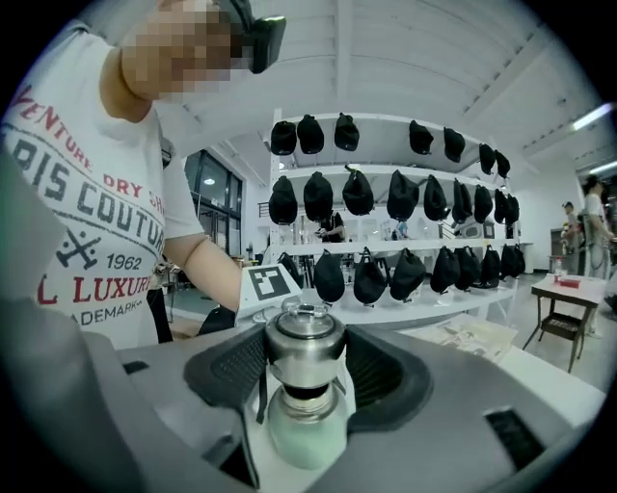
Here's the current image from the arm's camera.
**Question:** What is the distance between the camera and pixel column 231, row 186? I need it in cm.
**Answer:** 535 cm

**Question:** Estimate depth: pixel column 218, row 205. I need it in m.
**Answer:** 4.48 m

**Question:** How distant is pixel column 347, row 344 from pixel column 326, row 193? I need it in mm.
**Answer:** 629 mm

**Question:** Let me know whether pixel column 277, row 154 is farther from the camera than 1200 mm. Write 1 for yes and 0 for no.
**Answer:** 0

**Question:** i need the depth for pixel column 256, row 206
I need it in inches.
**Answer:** 252 in

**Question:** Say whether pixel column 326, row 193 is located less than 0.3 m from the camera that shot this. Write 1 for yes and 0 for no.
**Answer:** 0

